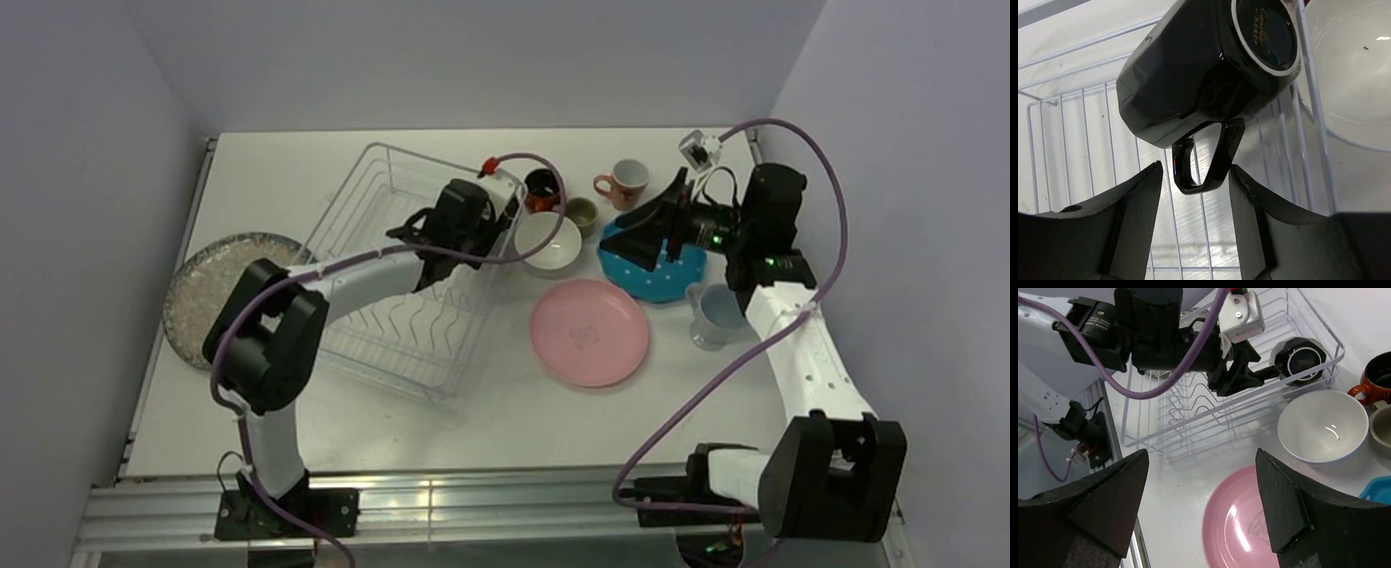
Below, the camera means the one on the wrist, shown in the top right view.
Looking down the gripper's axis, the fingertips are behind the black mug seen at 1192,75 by 0.3 inches.
